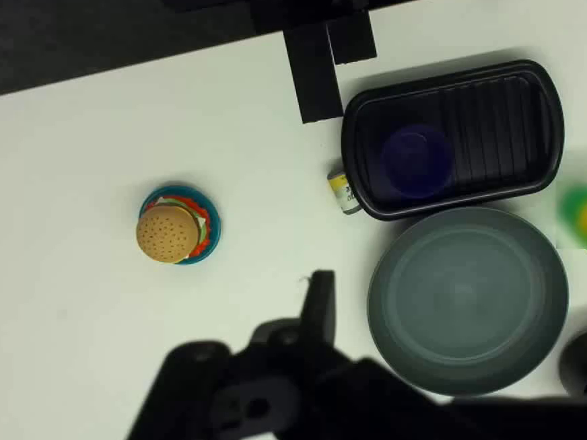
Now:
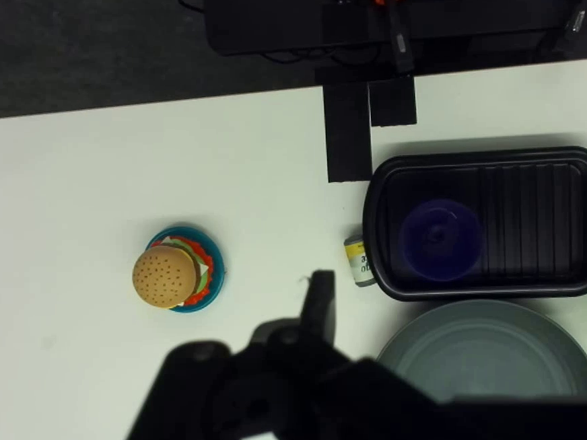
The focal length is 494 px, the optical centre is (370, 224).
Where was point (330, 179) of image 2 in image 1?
[304, 120]
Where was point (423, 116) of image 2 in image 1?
[382, 48]
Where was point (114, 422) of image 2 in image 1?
[143, 371]
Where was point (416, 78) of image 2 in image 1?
[370, 12]
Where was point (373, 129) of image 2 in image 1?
[337, 67]
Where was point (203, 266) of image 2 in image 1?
[201, 219]
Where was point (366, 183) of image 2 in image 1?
[339, 119]
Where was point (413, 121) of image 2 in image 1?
[374, 54]
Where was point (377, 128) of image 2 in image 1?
[341, 65]
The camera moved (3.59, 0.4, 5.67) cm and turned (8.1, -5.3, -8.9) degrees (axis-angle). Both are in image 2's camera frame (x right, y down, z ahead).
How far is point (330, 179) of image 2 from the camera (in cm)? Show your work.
In image 1: (304, 120)
Lens distortion: small
Corrected for the turn = (304, 120) rotated by (-8.1, 5.3, 8.9) degrees = (362, 186)
Disparity in x = 362 - 330 = 32 px
Pixels from centre = 362 - 370 = -8 px
Depth = (focal length * move right - pixels from centre * move ahead) / disparity = (494 * 3.59 - (-8) * 5.67) / 32 = (1773.46 - (-45.36)) / 32 = 1818.82 / 32 = 56.8 cm
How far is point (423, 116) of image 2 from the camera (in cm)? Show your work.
In image 1: (382, 48)
Lens distortion: small
Corrected for the turn = (382, 48) rotated by (-8.1, 5.3, 8.9) degrees = (448, 129)
Disparity in x = 448 - 423 = 25 px
Pixels from centre = 448 - 370 = 78 px
Depth = (focal length * move right - pixels from centre * move ahead) / disparity = (494 * 3.59 - 78 * 5.67) / 25 = (1773.46 - 442.26) / 25 = 1331.2 / 25 = 53.2 cm
